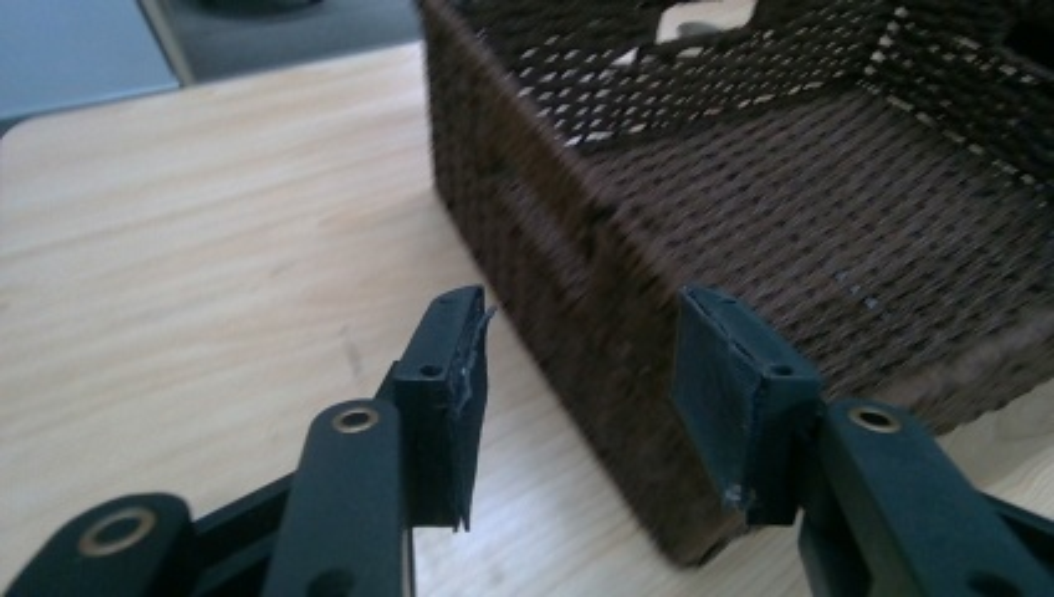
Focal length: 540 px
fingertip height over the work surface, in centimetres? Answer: 13.8
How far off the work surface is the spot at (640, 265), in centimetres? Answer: 11.3
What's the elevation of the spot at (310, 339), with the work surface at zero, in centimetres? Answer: 0.0
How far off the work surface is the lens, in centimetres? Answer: 23.1
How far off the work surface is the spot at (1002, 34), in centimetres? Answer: 8.0
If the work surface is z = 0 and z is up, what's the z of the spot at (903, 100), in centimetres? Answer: 1.6
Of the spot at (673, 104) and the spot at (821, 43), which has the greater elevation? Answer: spot at (821, 43)
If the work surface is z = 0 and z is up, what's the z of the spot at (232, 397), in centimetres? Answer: 0.0
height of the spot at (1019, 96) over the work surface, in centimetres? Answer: 5.4
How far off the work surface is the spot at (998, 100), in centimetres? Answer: 4.6
